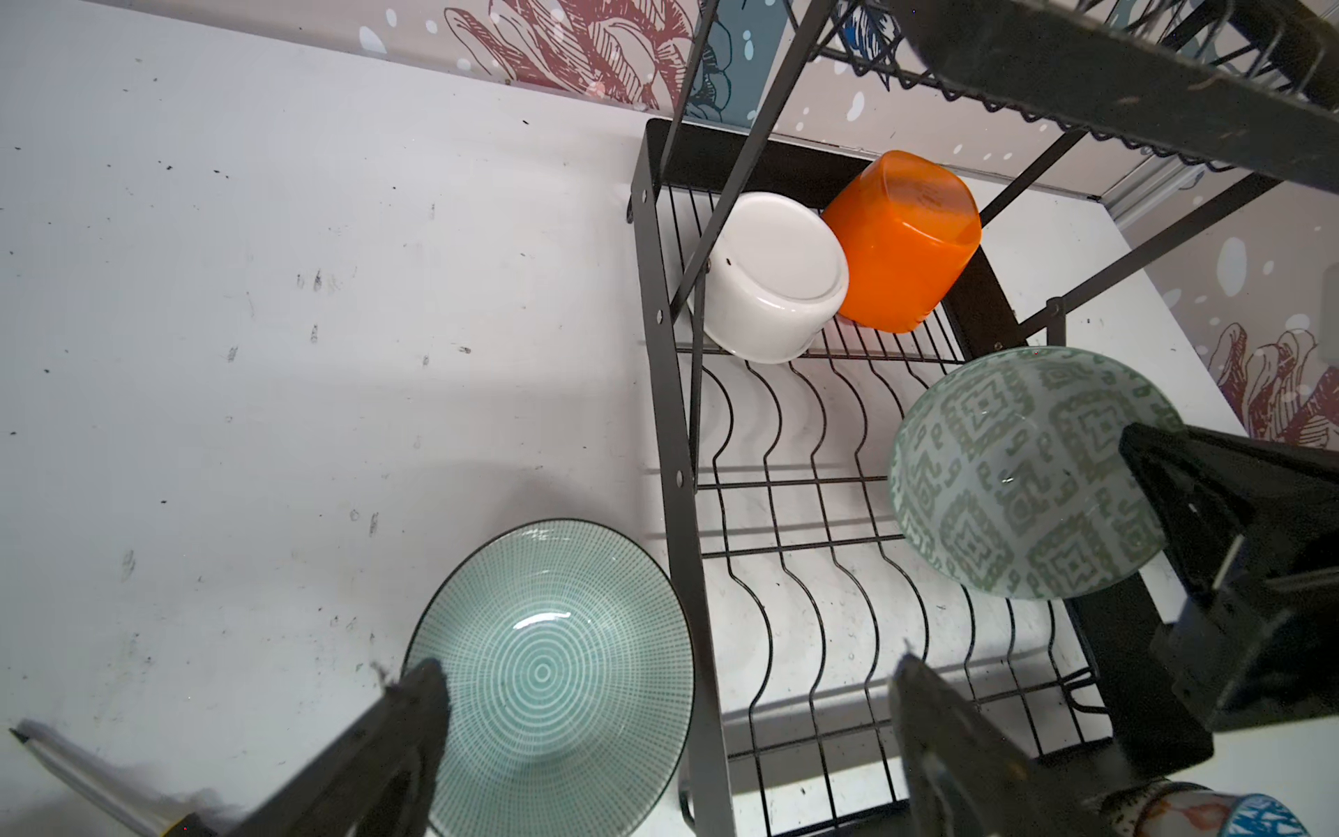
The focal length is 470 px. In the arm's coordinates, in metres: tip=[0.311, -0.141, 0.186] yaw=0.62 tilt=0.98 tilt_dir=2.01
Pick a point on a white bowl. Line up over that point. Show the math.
White bowl: pixel (774, 277)
Spot straight below the gripper: (577, 679)
Gap right in the image ≈ 0.100 m
Gap up in the image ≈ 0.209 m
Image right, in the arm's axes = (cos(yaw), sin(yaw)) = (cos(0.62), sin(0.62)) = (0.814, 0.581)
Image up, in the arm's axes = (-sin(yaw), cos(yaw)) = (-0.581, 0.814)
Move = gap right * image right + gap up * image up = 0.100 * (0.814, 0.581) + 0.209 * (-0.581, 0.814) = (-0.040, 0.228) m
Goal = tip + move = (0.311, -0.141) + (-0.040, 0.228) = (0.271, 0.087) m
Distance to move = sqrt((-0.040)^2 + 0.228^2) = 0.231 m
Lined up before the move (within 0.02 m)? 0.231 >= 0.02, so no
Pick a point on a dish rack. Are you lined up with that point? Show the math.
Dish rack: pixel (797, 573)
Spot straight below the gripper: (577, 679)
Gap right in the image ≈ 0.135 m
Gap up in the image ≈ 0.055 m
Image right, in the arm's axes = (cos(yaw), sin(yaw)) = (cos(0.62), sin(0.62)) = (0.814, 0.581)
Image up, in the arm's axes = (-sin(yaw), cos(yaw)) = (-0.581, 0.814)
Move = gap right * image right + gap up * image up = 0.135 * (0.814, 0.581) + 0.055 * (-0.581, 0.814) = (0.078, 0.123) m
Goal = tip + move = (0.311, -0.141) + (0.078, 0.123) = (0.389, -0.018) m
Distance to move = sqrt(0.078^2 + 0.123^2) = 0.146 m
Lined up (within 0.02 m)? 0.146 >= 0.02, so no
